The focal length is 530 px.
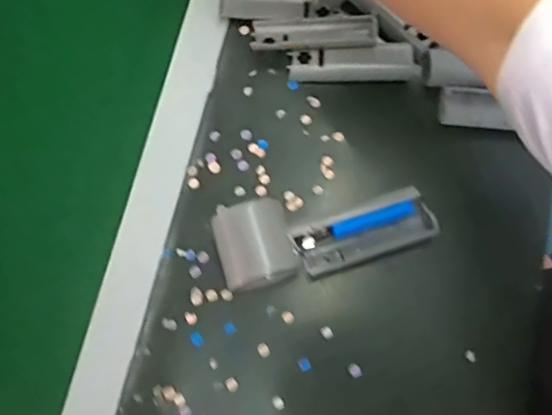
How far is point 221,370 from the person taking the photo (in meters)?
0.404

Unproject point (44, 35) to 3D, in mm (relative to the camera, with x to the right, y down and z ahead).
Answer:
(-218, -162, 511)

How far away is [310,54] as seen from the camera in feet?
1.489

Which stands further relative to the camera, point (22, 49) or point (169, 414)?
point (22, 49)

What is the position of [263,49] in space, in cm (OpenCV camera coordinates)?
(-1.0, -13.4, 45.4)

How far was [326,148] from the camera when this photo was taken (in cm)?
44.5

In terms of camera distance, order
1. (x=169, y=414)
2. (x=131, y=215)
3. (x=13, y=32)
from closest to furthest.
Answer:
(x=169, y=414) < (x=131, y=215) < (x=13, y=32)

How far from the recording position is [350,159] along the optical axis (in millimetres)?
444

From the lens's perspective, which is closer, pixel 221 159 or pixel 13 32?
pixel 221 159

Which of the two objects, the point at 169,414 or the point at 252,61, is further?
the point at 252,61

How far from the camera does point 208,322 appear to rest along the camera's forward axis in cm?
41.2

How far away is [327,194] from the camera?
0.437m

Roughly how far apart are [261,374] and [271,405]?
0.024 m

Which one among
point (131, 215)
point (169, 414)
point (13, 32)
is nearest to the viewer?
point (169, 414)

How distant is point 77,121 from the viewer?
1.734ft

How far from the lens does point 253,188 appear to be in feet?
1.441

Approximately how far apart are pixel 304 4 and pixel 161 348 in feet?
1.043

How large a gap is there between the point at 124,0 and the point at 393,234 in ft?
1.132

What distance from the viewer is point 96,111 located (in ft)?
1.747

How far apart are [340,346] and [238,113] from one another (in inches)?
8.41

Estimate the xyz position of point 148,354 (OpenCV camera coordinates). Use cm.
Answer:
(-9.8, 11.2, 40.7)

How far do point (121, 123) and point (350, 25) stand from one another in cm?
24.6

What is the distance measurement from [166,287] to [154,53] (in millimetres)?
251
